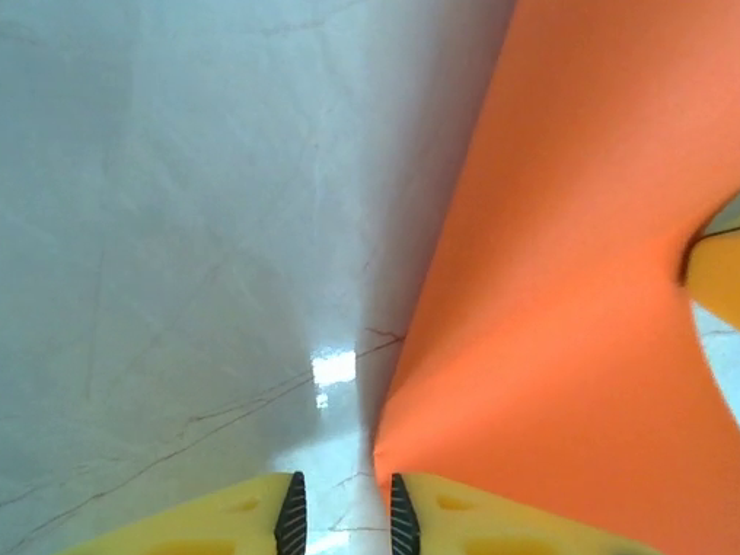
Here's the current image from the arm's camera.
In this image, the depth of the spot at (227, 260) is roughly 3.2 in.
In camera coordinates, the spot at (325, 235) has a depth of 3.5 in.
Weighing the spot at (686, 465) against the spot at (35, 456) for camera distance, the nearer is the spot at (35, 456).
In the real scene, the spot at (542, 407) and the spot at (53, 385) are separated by 3.8 in, point to point.
